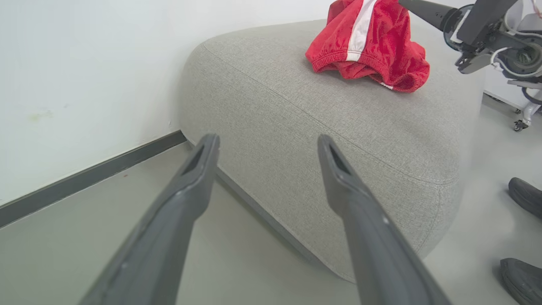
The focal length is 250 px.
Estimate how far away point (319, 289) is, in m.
0.493
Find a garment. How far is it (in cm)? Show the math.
Pixel: (362, 46)
Edge pixels: (305, 54), (410, 30)
Apparent size = sqrt((410 - 305)^2 + (54 - 30)^2) = 108 px
Real size ≈ 17.2 cm
Distance = focal length * real size / apparent size = 250 * 17.2 / 108 = 39.8 cm
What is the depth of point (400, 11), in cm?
38.2
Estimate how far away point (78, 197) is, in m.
0.527
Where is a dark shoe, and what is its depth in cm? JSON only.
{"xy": [534, 283], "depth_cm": 51.7}
